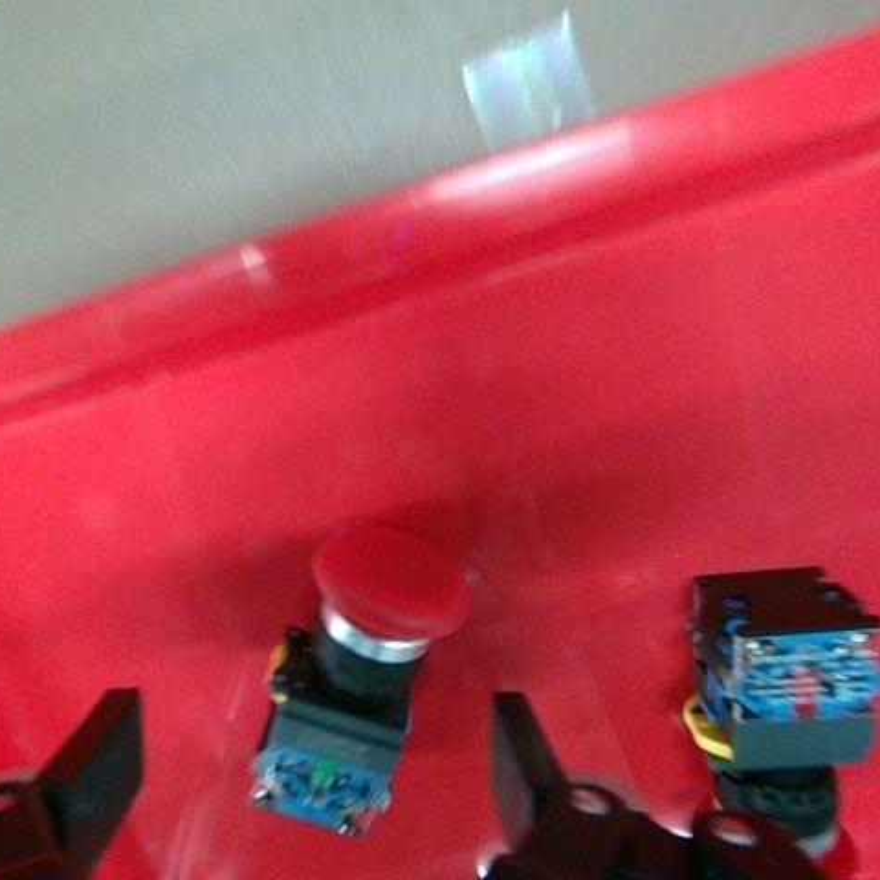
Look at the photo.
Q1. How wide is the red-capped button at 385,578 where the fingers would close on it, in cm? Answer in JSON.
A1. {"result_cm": 3.8}

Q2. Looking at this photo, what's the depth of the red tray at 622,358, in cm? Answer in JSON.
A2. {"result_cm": 16.5}

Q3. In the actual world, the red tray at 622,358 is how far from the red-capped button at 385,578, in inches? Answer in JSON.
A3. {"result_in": 3.0}

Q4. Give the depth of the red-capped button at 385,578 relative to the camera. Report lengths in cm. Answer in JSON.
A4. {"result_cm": 16.4}

